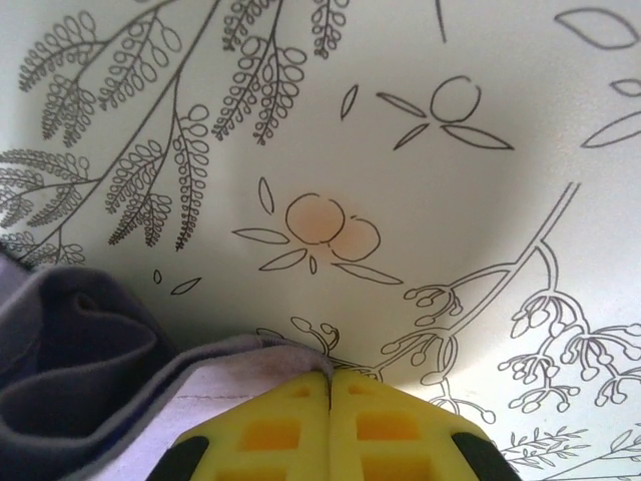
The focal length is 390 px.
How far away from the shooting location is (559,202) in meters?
0.061

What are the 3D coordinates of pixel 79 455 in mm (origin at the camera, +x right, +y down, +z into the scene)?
(-40, 35, 64)

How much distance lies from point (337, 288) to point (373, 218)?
0.017m

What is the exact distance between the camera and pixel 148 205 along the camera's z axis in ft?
0.236

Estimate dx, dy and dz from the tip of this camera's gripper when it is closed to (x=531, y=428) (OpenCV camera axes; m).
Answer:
(0.049, 0.010, 0.000)

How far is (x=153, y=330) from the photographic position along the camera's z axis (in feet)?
0.289

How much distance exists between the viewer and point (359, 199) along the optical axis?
0.066m

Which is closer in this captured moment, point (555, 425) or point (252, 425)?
point (252, 425)

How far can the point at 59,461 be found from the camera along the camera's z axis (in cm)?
6.1

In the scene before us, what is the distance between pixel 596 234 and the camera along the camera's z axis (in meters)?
0.064

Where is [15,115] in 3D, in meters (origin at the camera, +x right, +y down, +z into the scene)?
(-0.052, -0.021, 0.065)

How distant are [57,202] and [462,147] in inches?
2.91

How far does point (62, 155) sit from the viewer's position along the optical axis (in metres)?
0.068

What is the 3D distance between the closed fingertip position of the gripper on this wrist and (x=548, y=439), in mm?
56

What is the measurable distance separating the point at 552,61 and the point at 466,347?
0.055 meters

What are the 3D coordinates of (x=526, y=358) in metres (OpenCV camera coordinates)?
(0.042, 0.025, 0.081)

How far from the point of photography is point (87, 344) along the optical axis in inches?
3.18

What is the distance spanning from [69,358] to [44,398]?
14 mm

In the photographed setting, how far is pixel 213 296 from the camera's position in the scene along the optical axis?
8.3 centimetres

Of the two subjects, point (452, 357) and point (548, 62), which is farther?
point (452, 357)

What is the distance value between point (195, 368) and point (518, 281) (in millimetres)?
67

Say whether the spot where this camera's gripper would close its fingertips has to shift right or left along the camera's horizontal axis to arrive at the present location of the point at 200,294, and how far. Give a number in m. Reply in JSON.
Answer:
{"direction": "left", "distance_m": 0.027}

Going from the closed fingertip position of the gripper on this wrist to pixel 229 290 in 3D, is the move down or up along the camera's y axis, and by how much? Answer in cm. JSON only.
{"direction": "up", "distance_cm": 2.5}
